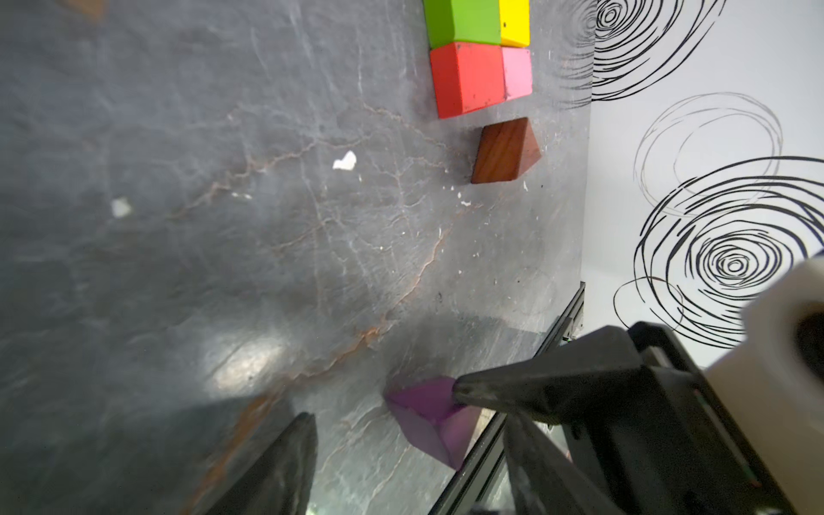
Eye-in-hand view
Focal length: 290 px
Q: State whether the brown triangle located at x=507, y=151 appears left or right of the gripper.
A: Right.
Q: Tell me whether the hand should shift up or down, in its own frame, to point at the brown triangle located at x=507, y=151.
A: Up.
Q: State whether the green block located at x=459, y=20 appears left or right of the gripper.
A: Right.
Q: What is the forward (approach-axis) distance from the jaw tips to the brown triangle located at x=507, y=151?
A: About 12.6 cm.
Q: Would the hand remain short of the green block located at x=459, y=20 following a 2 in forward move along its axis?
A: Yep.
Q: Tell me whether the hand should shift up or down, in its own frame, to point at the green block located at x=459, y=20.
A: Up.
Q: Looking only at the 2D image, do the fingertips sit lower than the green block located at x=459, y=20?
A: Yep.
